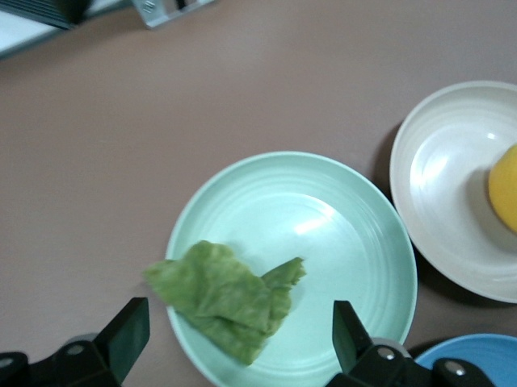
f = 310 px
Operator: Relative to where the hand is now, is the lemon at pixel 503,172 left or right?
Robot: From what I can see, right.
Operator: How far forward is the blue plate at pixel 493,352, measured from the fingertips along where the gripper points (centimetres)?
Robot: Something like 8.1 centimetres.
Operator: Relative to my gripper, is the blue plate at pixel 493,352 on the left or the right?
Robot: Hmm, right.
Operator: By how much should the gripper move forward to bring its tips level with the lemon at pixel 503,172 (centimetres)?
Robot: About 11.7 centimetres, forward only.
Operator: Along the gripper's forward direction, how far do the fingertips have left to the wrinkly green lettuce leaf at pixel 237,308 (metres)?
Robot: Still 0.076 metres.
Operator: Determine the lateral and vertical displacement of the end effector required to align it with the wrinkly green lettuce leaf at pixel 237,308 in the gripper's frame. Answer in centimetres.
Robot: It's 0.8 centimetres left and 3.1 centimetres down.
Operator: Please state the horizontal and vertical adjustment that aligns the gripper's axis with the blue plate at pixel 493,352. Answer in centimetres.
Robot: Move the gripper 19.8 centimetres right and 7.1 centimetres down.
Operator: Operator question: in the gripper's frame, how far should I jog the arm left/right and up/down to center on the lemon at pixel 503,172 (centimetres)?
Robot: Aligning the claw with the lemon at pixel 503,172 in the gripper frame takes 22.5 centimetres right and 7.4 centimetres up.
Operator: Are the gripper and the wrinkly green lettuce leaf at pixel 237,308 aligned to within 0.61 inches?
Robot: nope
